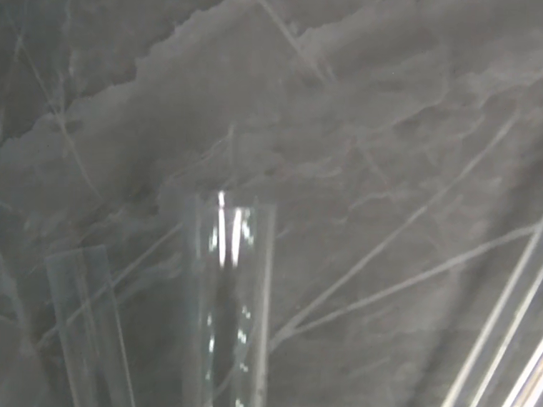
Q: Give me the depth of the point at [306, 403]. A rough figure will do.
A: It's 11 cm away.
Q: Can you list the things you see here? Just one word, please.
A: Tubes
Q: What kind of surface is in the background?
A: A grey marble-look surface
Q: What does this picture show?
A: It shows clear, shiny tubes against a grey, marble-patterned surface with pale veins.
